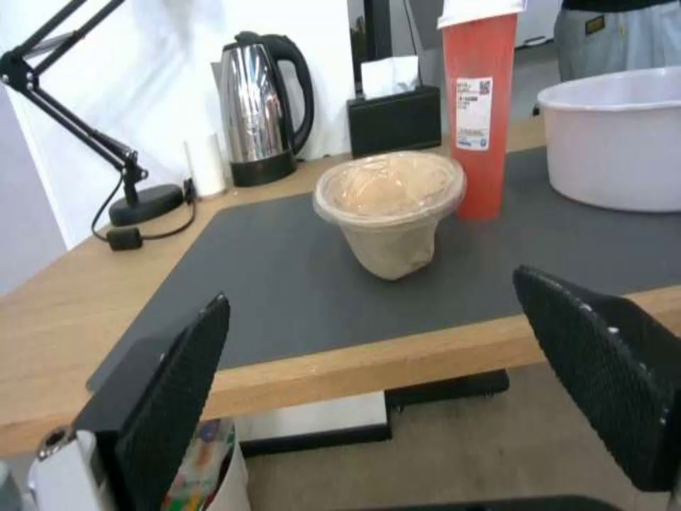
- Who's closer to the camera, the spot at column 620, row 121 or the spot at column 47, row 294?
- the spot at column 620, row 121
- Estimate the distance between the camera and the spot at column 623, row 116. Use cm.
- 35.2 centimeters
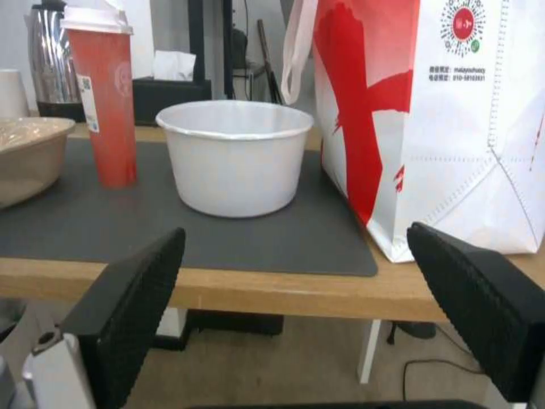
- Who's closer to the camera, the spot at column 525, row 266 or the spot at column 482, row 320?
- the spot at column 482, row 320
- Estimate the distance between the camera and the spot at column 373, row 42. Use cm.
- 28.1 centimeters
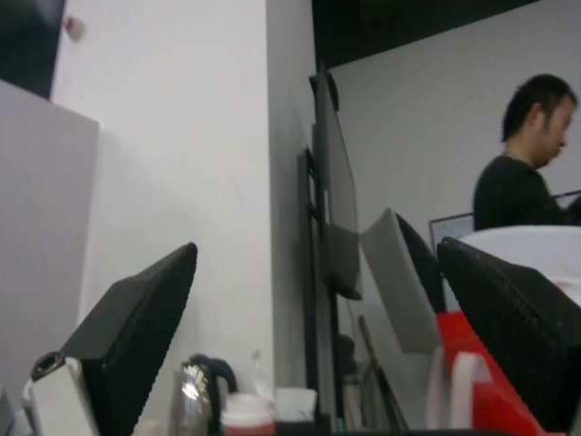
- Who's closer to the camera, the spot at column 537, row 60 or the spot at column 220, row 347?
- the spot at column 220, row 347
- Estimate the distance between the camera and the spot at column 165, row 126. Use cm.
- 130.8 centimeters
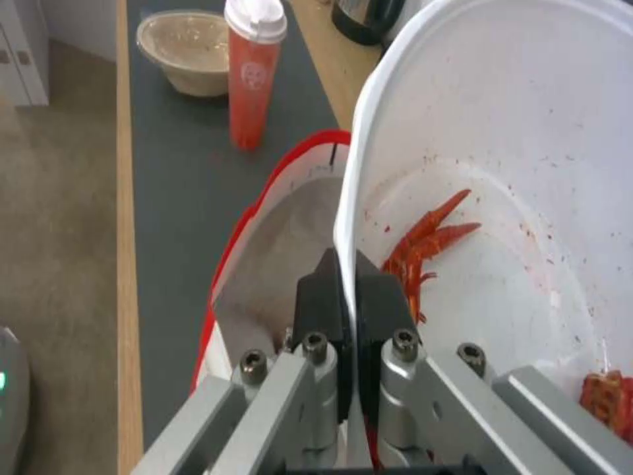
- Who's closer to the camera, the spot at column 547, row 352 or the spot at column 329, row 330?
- the spot at column 329, row 330
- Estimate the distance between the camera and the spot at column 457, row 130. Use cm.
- 19.2 centimeters
